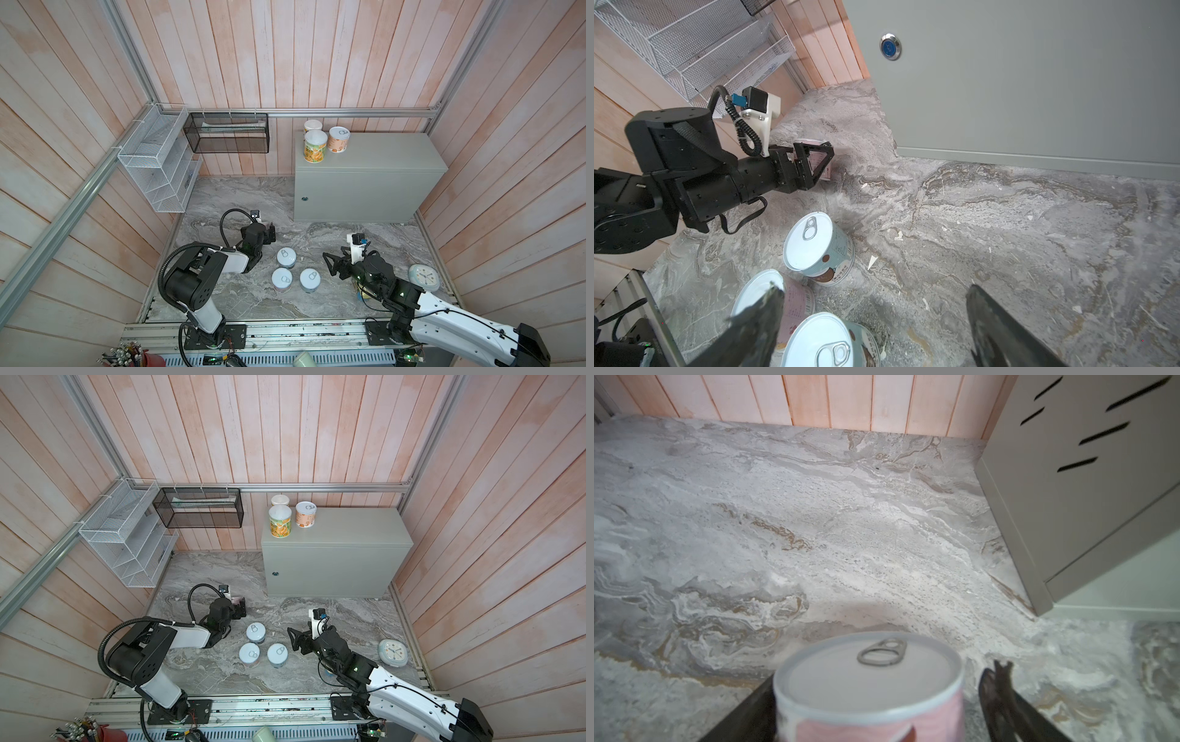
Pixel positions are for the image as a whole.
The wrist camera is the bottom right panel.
A straight line from the surface at column 976, row 685 to the surface at column 1116, row 484 would be 14.7 cm long.
The real-world distance between the surface at column 862, row 526 and the surface at column 1120, row 415 is approximately 19.6 cm.
Of the surface at column 1116, row 484 and the surface at column 712, row 451, the one sitting further away is the surface at column 712, row 451.
The z-distance from the camera to the surface at column 964, row 465 is 30.4 cm.
From the surface at column 1062, row 471 to the surface at column 712, row 451 it is 39.2 cm.
Between the surface at column 1062, row 471 and the surface at column 862, row 526, the lens is nearest to the surface at column 1062, row 471.
In camera coordinates, the surface at column 976, row 685 has a depth of 14.6 cm.
From the lens, the surface at column 1120, row 415 is about 12.4 cm away.
